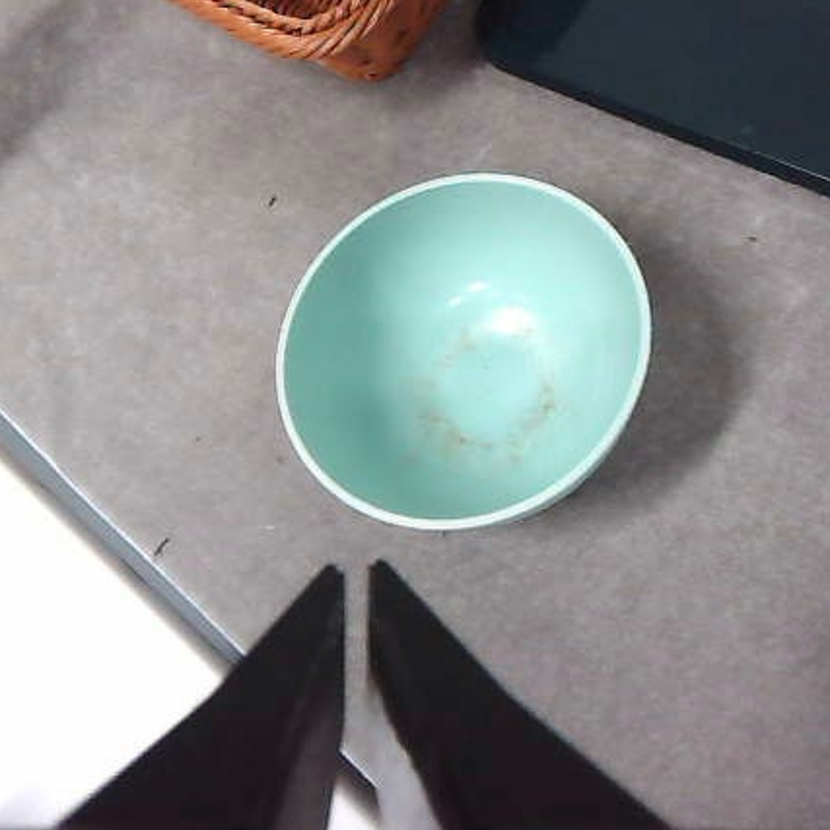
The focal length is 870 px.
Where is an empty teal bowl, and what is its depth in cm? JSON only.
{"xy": [467, 352], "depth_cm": 32.8}
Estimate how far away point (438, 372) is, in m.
0.330
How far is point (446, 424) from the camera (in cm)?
32.8
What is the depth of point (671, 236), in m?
0.318
